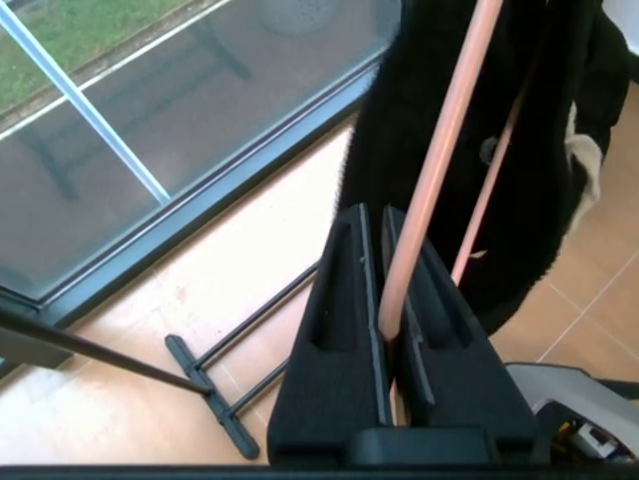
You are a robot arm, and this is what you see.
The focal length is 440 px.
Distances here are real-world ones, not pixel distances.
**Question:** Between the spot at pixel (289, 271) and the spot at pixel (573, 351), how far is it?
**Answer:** Around 2.7 ft.

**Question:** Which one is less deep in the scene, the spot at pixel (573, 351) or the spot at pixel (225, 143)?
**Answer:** The spot at pixel (573, 351).

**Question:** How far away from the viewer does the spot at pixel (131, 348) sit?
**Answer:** Around 4.0 ft.

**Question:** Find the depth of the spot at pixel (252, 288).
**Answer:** Around 4.2 ft.

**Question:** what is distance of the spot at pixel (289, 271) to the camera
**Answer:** Around 4.3 ft.

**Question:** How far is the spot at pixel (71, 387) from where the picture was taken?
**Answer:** Around 4.0 ft.

